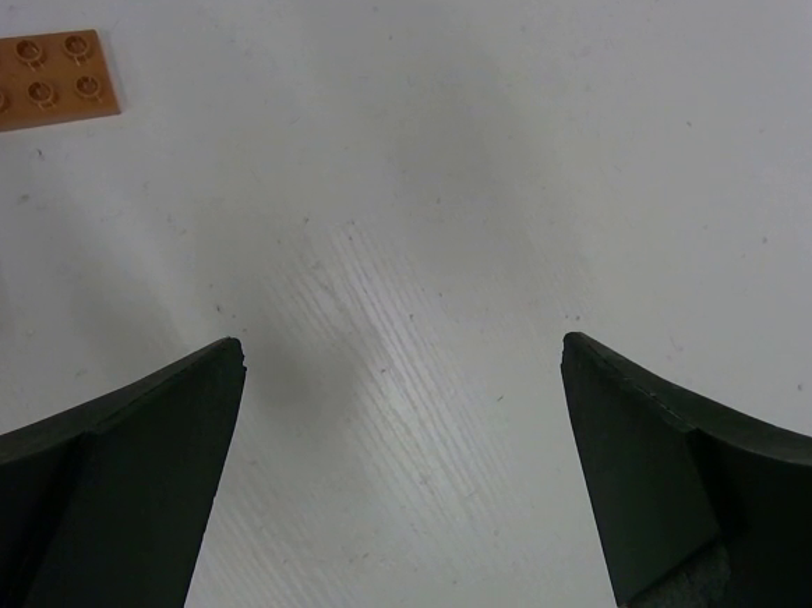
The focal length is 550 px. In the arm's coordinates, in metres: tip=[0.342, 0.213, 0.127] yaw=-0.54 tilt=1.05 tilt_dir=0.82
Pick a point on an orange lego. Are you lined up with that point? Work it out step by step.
Orange lego: at (45, 78)
Where the gripper would land, going straight down: (331, 350)
Gap right in the picture ≈ -0.114 m
Gap up in the picture ≈ 0.103 m
Picture right, in the arm's axes = (cos(yaw), sin(yaw)) = (cos(-0.54), sin(-0.54)) = (0.858, -0.514)
Picture up, in the arm's axes = (-sin(yaw), cos(yaw)) = (0.514, 0.858)
Move = gap right · picture right + gap up · picture up = -0.114 · (0.858, -0.514) + 0.103 · (0.514, 0.858) = (-0.045, 0.147) m
New position = tip + move = (0.342, 0.213) + (-0.045, 0.147) = (0.297, 0.360) m
Distance to move = √((-0.045)² + 0.147²) = 0.154 m
Lined up (within 0.02 m)? 0.154 ≥ 0.02, so no
